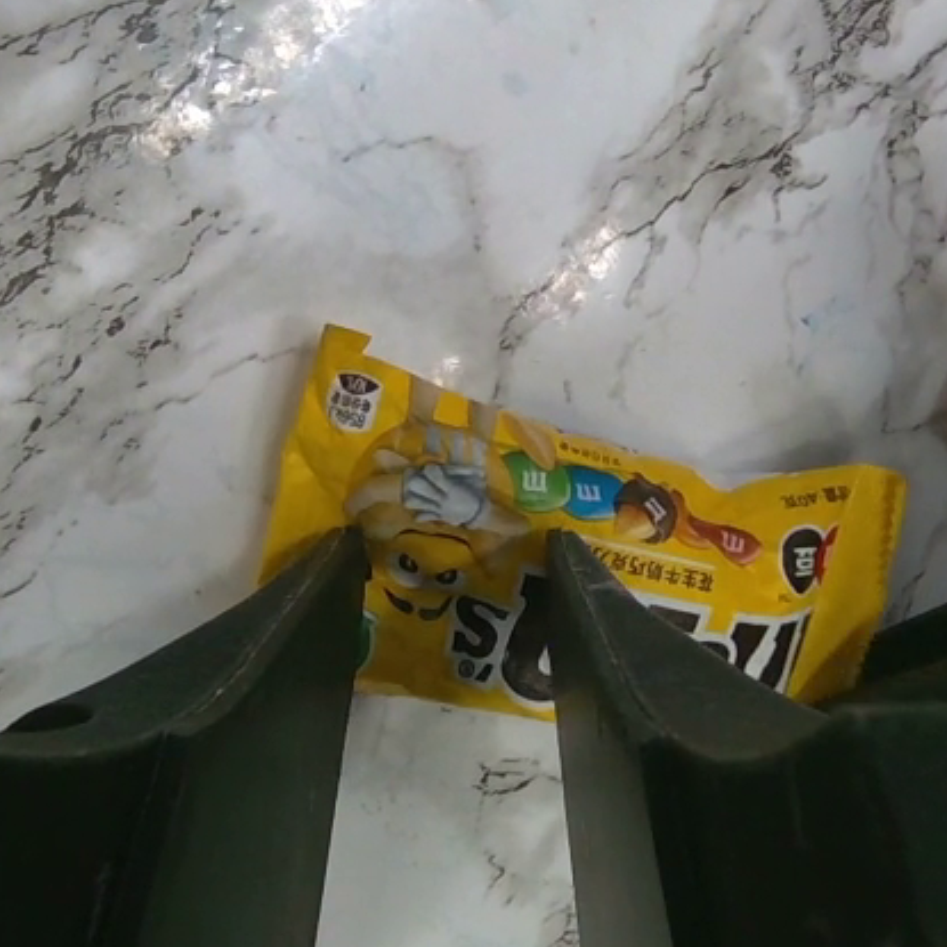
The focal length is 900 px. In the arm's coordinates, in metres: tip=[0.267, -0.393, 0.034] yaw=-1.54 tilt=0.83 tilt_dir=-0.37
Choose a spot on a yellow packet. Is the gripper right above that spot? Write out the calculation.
Yellow packet: pixel (452, 484)
Where the gripper would land: (449, 552)
Offset right in the image ≈ -0.001 m
Offset up in the image ≈ 0.012 m
Image right, in the arm's axes = (cos(yaw), sin(yaw)) = (cos(-1.54), sin(-1.54)) = (0.031, -1.000)
Image up, in the arm's axes = (-sin(yaw), cos(yaw)) = (1.000, 0.031)
Move = offset right * image right + offset up * image up = -0.001 * (0.031, -1.000) + 0.012 * (1.000, 0.031) = (0.012, 0.001) m
Goal = tip + move = (0.267, -0.393) + (0.012, 0.001) = (0.279, -0.392) m
Length of the move = sqrt(0.012^2 + 0.001^2) = 0.012 m
Lined up (within 0.02 m)? 0.012 < 0.02, so yes
